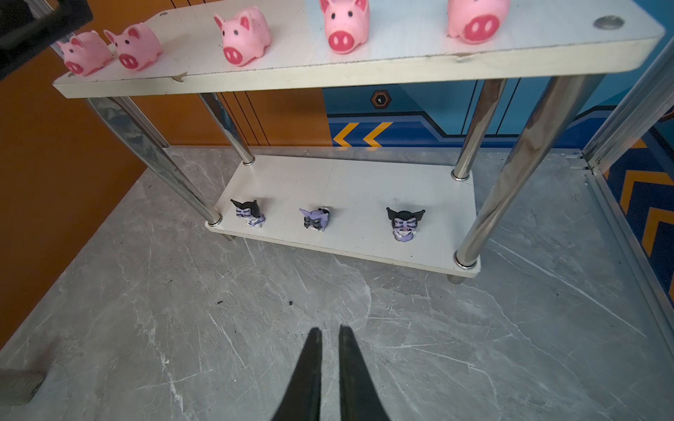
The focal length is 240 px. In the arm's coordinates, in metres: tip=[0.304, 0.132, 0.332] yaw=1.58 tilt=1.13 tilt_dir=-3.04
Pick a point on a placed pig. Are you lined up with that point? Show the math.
Placed pig: at (476, 16)
Spot straight below the gripper: (369, 380)
Offset right in the image ≈ 0.094 m
Offset up in the image ≈ 0.137 m
Image right, in the arm's axes = (cos(yaw), sin(yaw)) = (cos(1.58), sin(1.58)) = (-0.009, 1.000)
Image up, in the arm's axes = (-sin(yaw), cos(yaw)) = (-1.000, -0.009)
Move = offset right × image right + offset up × image up = 0.094 × (-0.009, 1.000) + 0.137 × (-1.000, -0.009) = (-0.138, 0.093) m
New position = tip + move = (0.304, 0.132) + (-0.138, 0.093) = (0.166, 0.225) m
Length of the move = √((-0.138)² + 0.093²) = 0.166 m
Lined up (within 0.02 m)? 0.166 ≥ 0.02, so no
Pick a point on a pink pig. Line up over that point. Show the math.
Pink pig: at (345, 13)
Spot straight below the gripper: (369, 380)
Offset right in the image ≈ 0.025 m, ignoring height (the point only appears left of the landing spot because of the viewpoint)
Offset up in the image ≈ 0.166 m
Image right, in the arm's axes = (cos(yaw), sin(yaw)) = (cos(1.58), sin(1.58)) = (-0.009, 1.000)
Image up, in the arm's axes = (-sin(yaw), cos(yaw)) = (-1.000, -0.009)
Move = offset right × image right + offset up × image up = 0.025 × (-0.009, 1.000) + 0.166 × (-1.000, -0.009) = (-0.166, 0.024) m
New position = tip + move = (0.304, 0.132) + (-0.166, 0.024) = (0.138, 0.156) m
Length of the move = √((-0.166)² + 0.024²) = 0.168 m
Lined up to begin with (within 0.02 m)? 0.168 ≥ 0.02, so no
